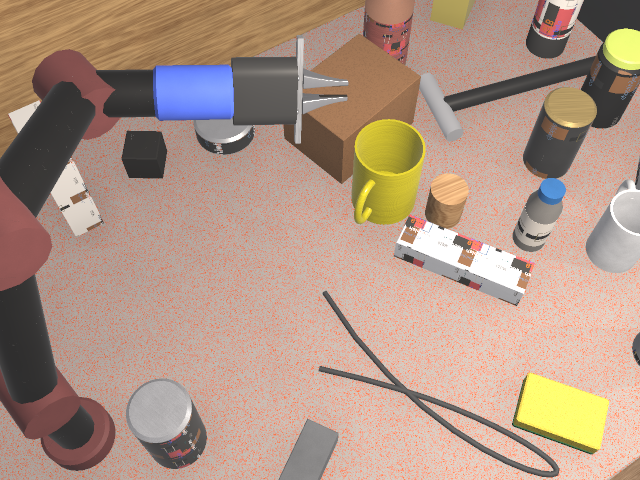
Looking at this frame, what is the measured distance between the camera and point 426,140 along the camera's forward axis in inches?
41.57

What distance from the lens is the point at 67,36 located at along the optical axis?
1.101m

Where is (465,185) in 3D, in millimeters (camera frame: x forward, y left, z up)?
(945, -187, 70)

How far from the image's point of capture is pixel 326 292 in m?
0.929

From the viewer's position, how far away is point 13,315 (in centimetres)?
56.1

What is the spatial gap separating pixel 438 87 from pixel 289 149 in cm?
23.7

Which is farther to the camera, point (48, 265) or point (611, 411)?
point (48, 265)

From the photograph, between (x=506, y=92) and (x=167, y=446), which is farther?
(x=506, y=92)

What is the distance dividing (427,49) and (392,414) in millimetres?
580

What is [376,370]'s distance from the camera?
34.85 inches

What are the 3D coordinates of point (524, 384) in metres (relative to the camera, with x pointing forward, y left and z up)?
(0.857, -0.238, -0.168)

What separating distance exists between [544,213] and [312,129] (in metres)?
0.315

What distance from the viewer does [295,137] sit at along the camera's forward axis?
0.741m

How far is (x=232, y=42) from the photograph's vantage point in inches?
51.36

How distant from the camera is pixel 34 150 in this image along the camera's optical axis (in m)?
0.564

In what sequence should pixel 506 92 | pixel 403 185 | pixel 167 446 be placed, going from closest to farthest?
pixel 167 446, pixel 403 185, pixel 506 92

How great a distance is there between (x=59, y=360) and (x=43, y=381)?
0.246 metres
